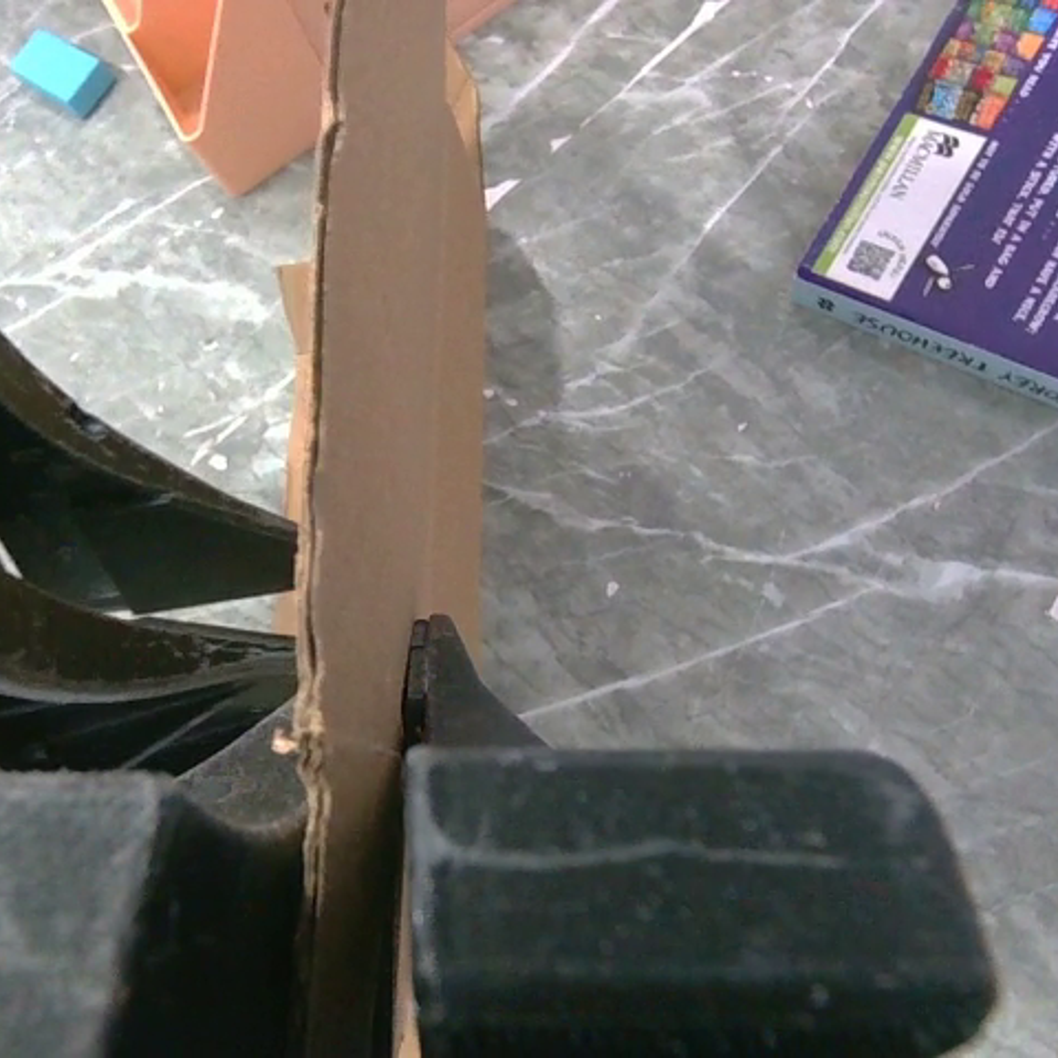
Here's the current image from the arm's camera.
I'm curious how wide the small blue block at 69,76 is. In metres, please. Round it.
approx. 0.03 m

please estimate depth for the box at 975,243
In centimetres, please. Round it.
approx. 29 cm

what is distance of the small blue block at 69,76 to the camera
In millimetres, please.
approx. 453 mm

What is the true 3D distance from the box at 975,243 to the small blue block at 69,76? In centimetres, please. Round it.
approx. 44 cm

